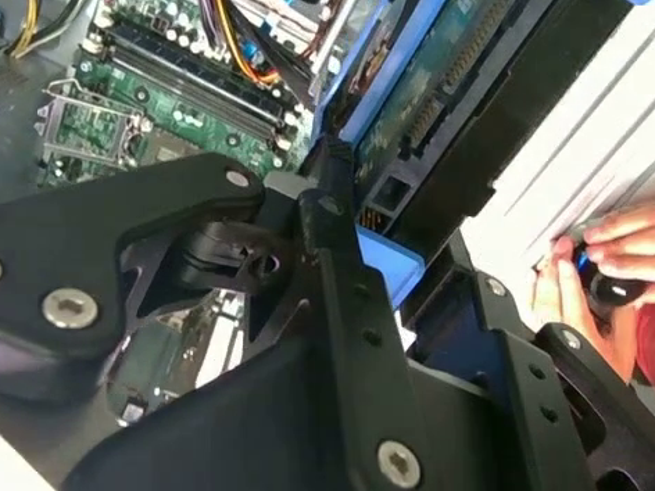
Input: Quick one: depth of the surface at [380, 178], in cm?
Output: 12.4
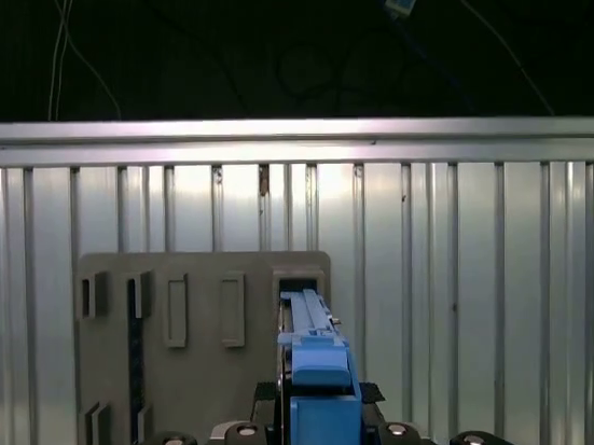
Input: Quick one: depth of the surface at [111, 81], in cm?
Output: 118.5
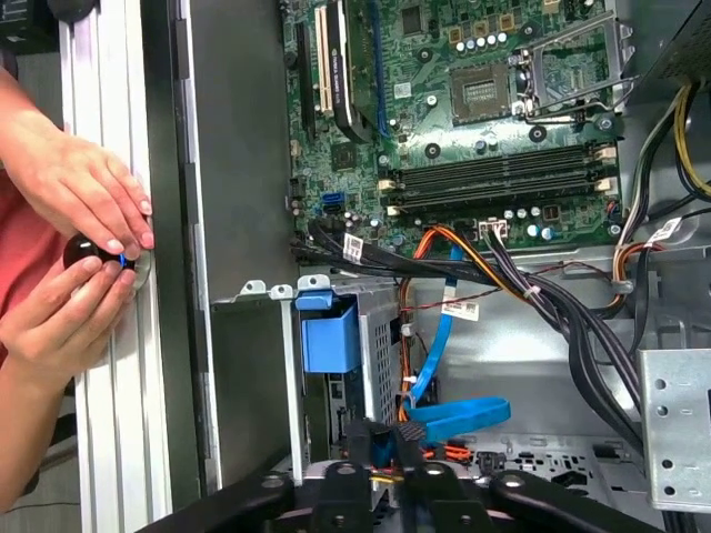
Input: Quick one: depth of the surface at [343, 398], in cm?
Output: 21.9
